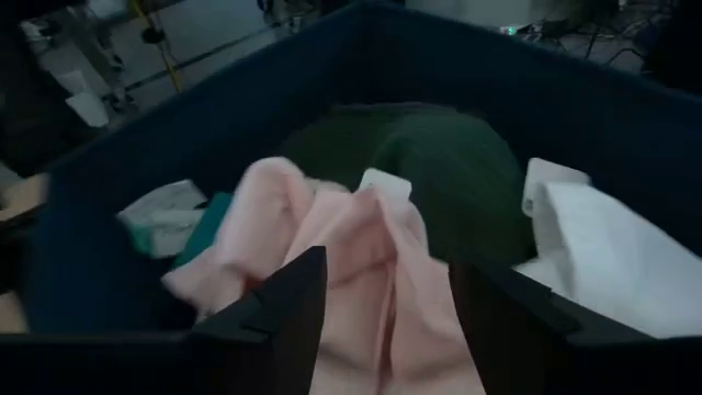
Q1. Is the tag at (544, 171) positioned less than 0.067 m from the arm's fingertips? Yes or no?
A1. No.

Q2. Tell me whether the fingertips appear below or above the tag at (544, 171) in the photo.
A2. Below.

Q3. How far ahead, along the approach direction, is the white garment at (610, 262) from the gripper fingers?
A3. 1.3 in.

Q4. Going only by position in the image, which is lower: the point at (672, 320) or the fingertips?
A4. The point at (672, 320).

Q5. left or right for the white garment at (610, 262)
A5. Right.

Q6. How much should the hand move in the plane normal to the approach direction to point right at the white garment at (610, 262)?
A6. Right by 3.8 in; down by 0.8 in.

